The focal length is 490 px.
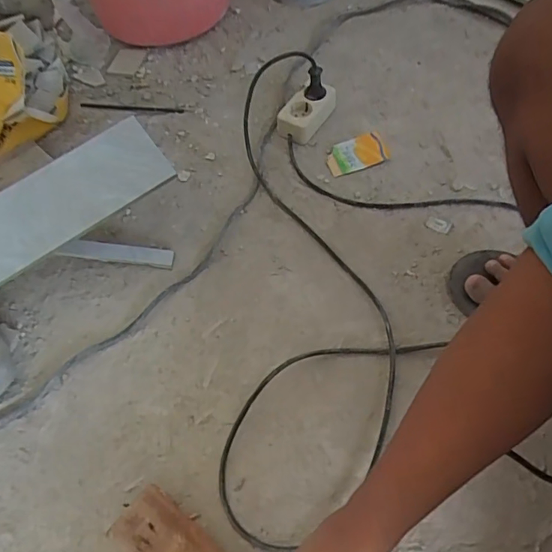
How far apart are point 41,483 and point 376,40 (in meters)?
0.88

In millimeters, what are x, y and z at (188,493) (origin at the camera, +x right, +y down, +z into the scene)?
(-100, 248, 562)

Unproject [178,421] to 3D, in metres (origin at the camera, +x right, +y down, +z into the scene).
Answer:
(-0.119, 0.177, 0.600)

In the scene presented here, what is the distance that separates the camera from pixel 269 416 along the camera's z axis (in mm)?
590

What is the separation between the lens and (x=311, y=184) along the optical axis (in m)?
0.77

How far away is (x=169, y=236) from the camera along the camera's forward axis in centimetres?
73.3

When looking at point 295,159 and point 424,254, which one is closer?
point 424,254

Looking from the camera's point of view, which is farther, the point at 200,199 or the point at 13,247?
the point at 200,199

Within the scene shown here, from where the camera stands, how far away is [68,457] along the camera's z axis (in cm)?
58.4

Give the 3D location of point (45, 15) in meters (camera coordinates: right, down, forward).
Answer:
(-0.481, -0.543, 1.026)

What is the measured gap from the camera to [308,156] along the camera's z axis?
794 millimetres

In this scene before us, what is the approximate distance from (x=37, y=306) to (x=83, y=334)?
85 mm

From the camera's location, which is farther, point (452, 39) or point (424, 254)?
point (452, 39)

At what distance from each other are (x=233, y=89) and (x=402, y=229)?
41.3 cm

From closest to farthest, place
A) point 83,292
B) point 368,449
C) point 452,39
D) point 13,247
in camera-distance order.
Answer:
1. point 368,449
2. point 13,247
3. point 83,292
4. point 452,39

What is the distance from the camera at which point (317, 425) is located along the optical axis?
1.912ft

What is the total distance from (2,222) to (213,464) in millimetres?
402

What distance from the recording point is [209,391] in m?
0.62

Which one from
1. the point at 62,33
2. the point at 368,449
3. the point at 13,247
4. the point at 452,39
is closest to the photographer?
the point at 368,449

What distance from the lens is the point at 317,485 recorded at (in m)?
0.56

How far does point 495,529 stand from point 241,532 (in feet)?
0.89

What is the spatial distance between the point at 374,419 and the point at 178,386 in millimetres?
245

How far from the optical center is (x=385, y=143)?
2.577 feet
